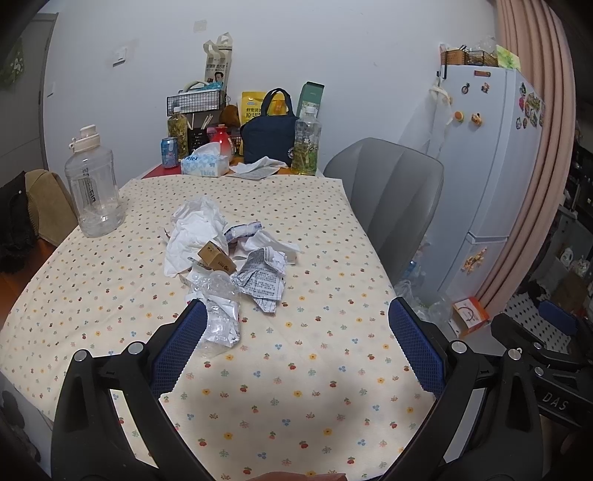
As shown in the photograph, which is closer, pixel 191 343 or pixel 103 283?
pixel 191 343

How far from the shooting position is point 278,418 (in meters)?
0.159

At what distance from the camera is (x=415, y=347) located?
0.077m

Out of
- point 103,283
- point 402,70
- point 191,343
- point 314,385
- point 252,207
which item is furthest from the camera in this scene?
point 402,70

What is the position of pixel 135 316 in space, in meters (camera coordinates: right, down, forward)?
(-0.205, 0.102, 0.224)

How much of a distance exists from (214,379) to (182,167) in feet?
2.090

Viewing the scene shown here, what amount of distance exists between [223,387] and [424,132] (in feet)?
4.599

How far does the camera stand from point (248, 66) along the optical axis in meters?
0.837

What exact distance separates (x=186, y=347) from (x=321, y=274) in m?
0.270

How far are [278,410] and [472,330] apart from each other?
145.9cm

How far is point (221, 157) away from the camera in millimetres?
649

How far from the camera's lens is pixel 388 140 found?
1.110 m

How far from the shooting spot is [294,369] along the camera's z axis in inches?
8.18

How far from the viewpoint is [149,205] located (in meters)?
0.471

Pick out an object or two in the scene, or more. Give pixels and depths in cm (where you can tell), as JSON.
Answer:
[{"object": "crumpled printed paper", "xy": [261, 281], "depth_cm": 26.4}, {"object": "crinkled clear plastic wrapper", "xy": [218, 315]}, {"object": "small brown cardboard box", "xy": [216, 259], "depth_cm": 28.0}, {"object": "worktop", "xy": [333, 369], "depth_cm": 21.0}]

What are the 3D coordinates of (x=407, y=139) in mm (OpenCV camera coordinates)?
(626, -548, 1086)

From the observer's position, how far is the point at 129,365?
51mm

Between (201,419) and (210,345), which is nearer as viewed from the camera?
(201,419)
